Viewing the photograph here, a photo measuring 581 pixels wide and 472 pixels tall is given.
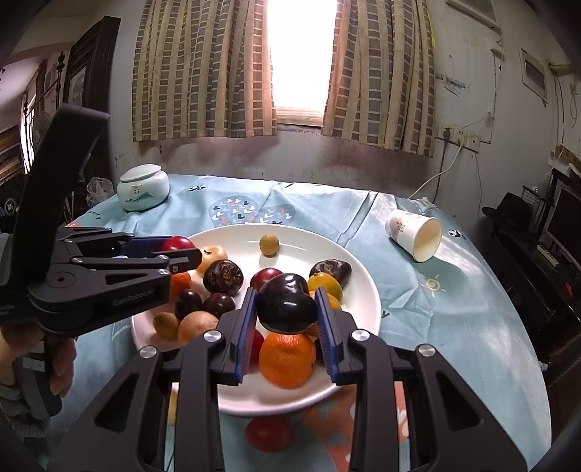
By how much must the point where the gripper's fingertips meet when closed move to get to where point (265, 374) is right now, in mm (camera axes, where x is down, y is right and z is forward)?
(65, -18, 14)

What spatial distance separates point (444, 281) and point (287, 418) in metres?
0.266

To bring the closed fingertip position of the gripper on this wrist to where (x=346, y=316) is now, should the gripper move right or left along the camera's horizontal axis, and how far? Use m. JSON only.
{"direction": "right", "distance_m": 0.026}

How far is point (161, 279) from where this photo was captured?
0.104m

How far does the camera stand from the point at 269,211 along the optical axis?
0.426 meters

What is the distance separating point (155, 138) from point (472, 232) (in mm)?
1764

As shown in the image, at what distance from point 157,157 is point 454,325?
4.767 ft

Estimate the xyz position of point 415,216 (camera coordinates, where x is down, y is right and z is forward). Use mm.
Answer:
(-31, 198, 303)

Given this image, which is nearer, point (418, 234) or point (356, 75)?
point (418, 234)

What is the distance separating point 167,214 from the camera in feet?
1.303

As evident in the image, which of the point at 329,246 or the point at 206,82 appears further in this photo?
the point at 206,82

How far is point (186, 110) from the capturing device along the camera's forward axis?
0.910 meters

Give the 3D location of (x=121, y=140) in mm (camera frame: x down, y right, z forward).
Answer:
(-653, -1126, 1092)

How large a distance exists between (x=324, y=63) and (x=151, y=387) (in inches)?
42.01

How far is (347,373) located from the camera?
6.2 cm

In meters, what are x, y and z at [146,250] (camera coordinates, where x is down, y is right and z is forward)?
(0.012, -0.122, 0.166)

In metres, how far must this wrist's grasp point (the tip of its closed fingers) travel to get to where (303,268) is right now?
0.155

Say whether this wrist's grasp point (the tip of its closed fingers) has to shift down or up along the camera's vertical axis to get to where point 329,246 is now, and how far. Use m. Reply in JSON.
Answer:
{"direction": "up", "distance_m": 0.024}

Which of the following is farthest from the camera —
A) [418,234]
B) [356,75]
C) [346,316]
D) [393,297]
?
[356,75]

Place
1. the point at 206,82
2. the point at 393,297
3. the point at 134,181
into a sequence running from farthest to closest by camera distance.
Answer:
1. the point at 206,82
2. the point at 134,181
3. the point at 393,297

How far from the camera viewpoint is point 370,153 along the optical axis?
2.924 ft

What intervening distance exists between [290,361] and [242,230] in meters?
0.213

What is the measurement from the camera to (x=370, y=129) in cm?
71.2

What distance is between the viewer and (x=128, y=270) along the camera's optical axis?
3.82 inches

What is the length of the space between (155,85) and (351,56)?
0.940 meters

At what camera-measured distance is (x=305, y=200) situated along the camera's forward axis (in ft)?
1.529
